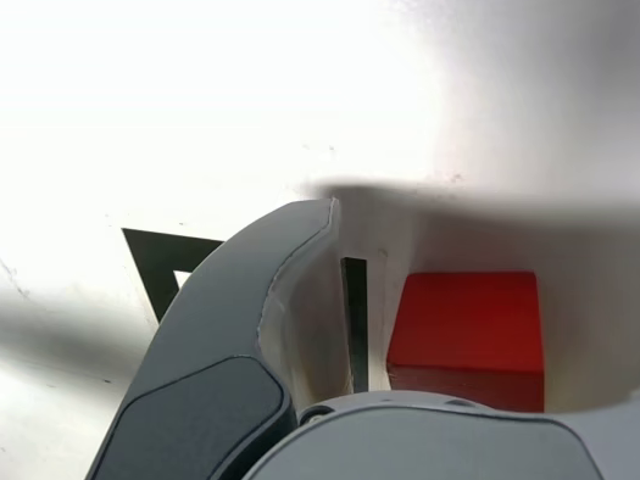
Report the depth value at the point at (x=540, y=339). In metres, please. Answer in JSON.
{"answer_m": 0.118}

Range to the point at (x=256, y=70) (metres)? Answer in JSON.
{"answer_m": 0.133}

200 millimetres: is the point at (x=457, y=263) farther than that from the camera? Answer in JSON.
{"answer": false}

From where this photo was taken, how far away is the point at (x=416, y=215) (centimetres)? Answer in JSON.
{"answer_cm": 14.4}

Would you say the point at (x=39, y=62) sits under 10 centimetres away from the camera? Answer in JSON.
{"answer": false}

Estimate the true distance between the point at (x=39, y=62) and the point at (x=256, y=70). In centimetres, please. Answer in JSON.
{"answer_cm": 7.5}

